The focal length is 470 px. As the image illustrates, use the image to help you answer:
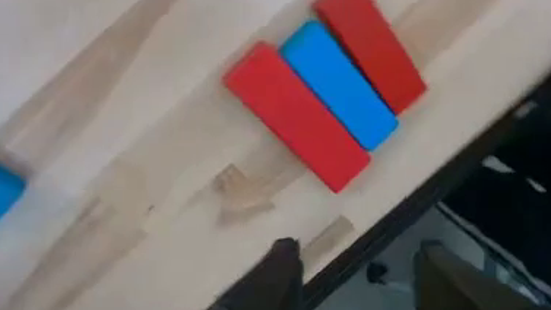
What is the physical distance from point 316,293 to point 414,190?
0.093 metres

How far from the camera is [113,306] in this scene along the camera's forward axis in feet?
0.914

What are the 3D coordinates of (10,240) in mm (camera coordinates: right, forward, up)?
(-134, 251, -44)

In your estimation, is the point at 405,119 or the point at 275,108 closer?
the point at 275,108

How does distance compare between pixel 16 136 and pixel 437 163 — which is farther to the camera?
pixel 437 163

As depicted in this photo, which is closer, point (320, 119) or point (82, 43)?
point (82, 43)

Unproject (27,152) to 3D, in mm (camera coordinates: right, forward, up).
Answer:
(-119, 238, 1)

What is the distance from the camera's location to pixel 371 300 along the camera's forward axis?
1.181 feet

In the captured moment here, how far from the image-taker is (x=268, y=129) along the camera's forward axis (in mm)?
261

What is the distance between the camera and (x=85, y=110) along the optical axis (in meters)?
0.237

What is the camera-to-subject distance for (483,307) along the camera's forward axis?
0.223 ft

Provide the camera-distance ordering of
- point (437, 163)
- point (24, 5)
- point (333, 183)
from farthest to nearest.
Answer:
point (437, 163), point (333, 183), point (24, 5)

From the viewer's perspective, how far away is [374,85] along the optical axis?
0.251 metres

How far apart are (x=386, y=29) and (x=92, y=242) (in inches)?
7.55

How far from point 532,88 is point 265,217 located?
18.9cm

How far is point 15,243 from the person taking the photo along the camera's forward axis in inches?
9.93

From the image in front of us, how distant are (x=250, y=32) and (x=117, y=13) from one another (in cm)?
6.2

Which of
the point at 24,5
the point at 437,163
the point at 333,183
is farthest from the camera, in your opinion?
the point at 437,163

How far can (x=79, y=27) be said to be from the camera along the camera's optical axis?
8.81 inches

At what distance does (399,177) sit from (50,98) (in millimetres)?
197

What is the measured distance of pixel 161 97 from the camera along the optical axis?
0.797 feet

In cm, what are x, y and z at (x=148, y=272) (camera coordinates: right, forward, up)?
(-7.2, 27.6, -6.8)

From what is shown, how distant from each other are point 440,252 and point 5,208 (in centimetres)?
21.0
